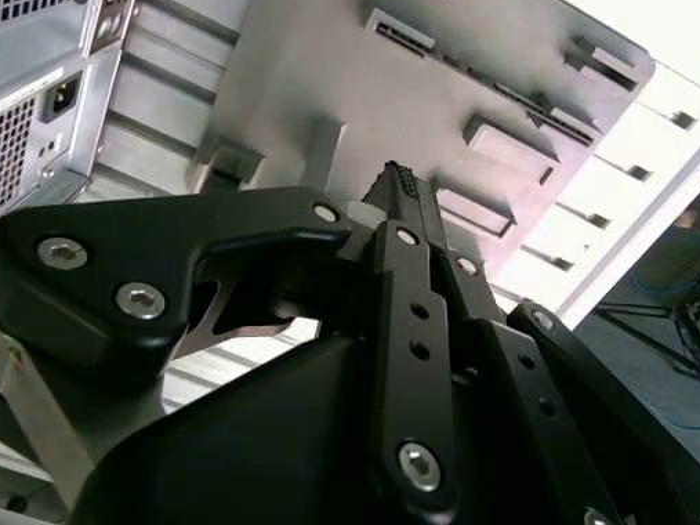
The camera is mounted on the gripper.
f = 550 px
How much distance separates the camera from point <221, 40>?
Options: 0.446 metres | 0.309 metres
0.309 metres
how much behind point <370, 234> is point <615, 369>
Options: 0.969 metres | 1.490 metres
1.490 metres
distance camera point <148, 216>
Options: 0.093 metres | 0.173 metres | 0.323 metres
0.093 metres
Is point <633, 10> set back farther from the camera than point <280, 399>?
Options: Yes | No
Yes
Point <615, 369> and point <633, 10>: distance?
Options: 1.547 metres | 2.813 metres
1.547 metres
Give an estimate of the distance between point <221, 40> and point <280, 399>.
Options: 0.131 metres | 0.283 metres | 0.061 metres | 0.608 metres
0.283 metres
